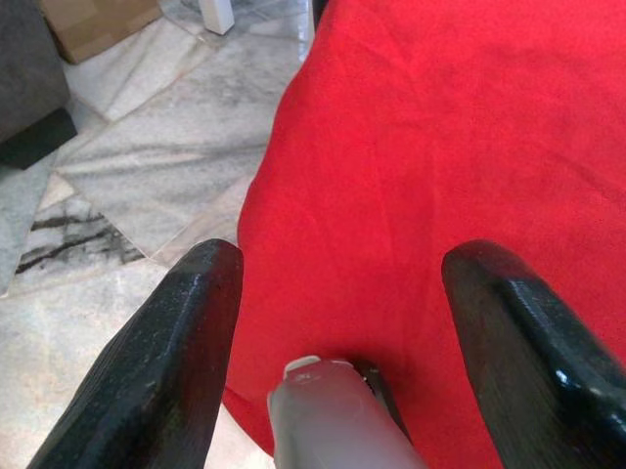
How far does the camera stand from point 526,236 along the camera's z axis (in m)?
0.221

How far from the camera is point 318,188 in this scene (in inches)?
11.18

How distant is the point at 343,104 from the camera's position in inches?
10.11

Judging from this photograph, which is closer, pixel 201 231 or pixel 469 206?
pixel 469 206

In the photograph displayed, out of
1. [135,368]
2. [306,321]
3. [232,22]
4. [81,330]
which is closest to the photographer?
[135,368]

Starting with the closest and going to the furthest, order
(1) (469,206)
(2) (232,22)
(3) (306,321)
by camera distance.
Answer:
(1) (469,206) → (3) (306,321) → (2) (232,22)

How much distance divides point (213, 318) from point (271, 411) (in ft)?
0.693

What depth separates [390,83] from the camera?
0.238 metres

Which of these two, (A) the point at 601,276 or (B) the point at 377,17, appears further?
(B) the point at 377,17

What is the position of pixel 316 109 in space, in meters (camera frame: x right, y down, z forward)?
(0.003, -0.084, 0.270)

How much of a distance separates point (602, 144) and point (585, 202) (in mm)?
30

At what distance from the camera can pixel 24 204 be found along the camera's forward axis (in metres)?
0.701

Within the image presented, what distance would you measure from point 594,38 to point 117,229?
2.241ft

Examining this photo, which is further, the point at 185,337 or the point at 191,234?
the point at 191,234

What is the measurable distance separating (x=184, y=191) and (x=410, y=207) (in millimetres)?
550

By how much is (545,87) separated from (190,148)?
663mm

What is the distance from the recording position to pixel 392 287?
0.273 metres

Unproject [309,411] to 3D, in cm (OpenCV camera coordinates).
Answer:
(-0.2, 10.1, 22.3)

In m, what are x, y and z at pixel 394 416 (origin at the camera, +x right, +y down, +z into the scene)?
(0.052, 0.117, 0.250)

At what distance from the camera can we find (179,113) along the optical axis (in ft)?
2.606

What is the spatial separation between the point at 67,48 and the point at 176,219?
1.560 ft

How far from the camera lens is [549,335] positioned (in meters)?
0.060

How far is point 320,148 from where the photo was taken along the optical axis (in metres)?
0.275
